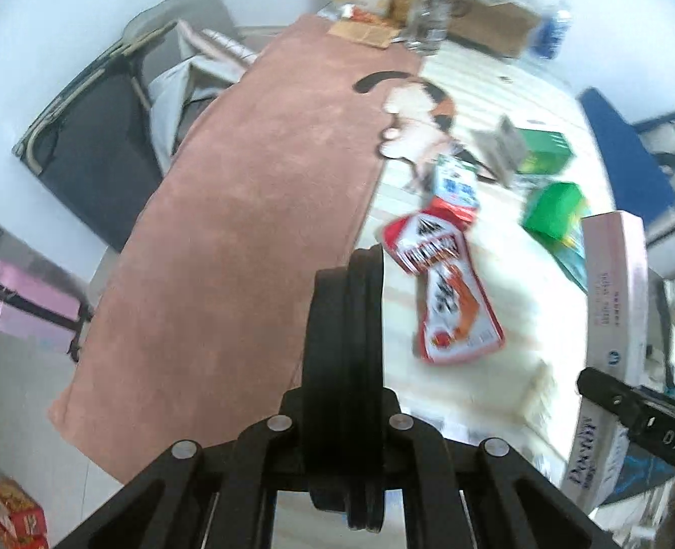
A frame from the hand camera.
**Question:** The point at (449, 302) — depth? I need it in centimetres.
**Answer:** 32.6 centimeters

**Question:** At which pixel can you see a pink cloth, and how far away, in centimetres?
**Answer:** (244, 223), 35.6 centimeters

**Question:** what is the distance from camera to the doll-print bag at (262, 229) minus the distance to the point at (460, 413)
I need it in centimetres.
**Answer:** not found

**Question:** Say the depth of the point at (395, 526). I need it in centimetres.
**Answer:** 23.9 centimeters

